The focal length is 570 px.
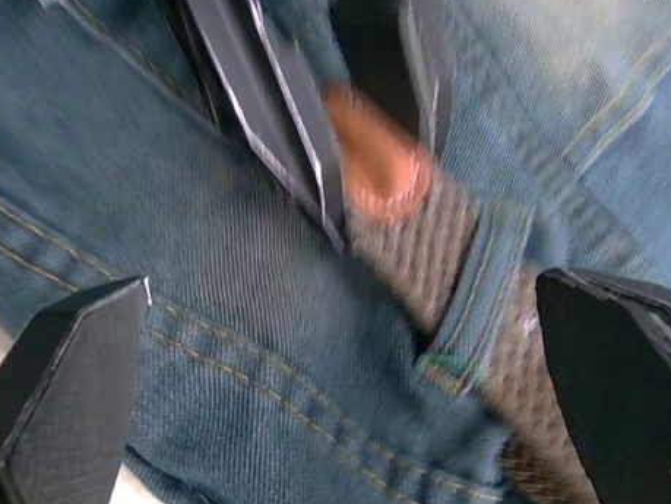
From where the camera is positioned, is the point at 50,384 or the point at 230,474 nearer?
the point at 50,384

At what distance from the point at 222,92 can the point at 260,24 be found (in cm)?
1.8

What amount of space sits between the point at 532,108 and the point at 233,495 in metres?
0.177

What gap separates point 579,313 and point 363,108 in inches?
3.47

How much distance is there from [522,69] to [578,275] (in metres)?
0.155

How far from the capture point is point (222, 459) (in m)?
0.159

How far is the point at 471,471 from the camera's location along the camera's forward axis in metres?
0.176

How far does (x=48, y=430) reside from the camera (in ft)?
0.202

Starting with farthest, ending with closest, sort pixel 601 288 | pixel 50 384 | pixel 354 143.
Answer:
pixel 354 143
pixel 601 288
pixel 50 384

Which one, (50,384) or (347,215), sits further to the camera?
(347,215)

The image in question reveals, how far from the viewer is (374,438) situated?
0.567 feet

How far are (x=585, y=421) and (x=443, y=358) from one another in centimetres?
8.1

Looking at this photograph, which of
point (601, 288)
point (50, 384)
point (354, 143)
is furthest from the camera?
point (354, 143)

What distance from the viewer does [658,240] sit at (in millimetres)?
233

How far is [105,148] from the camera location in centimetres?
16.7

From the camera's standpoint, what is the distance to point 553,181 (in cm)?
22.3

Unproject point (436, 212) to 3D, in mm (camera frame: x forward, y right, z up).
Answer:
(163, 28, 11)

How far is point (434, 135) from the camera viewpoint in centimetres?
15.5

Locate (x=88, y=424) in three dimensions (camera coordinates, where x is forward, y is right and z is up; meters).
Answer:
(0.072, -0.033, -0.023)

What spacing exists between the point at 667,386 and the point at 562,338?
0.024m

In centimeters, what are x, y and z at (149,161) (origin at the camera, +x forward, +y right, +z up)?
(17.1, -5.7, 2.8)

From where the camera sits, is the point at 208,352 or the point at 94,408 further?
the point at 208,352

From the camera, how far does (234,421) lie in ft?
0.528
